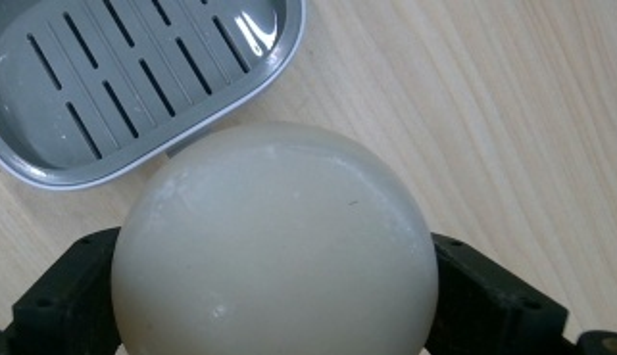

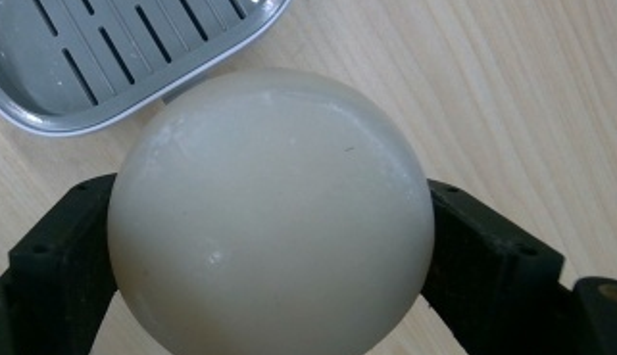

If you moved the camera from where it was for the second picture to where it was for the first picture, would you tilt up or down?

up

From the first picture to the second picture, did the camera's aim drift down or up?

down

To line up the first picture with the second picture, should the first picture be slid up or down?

up

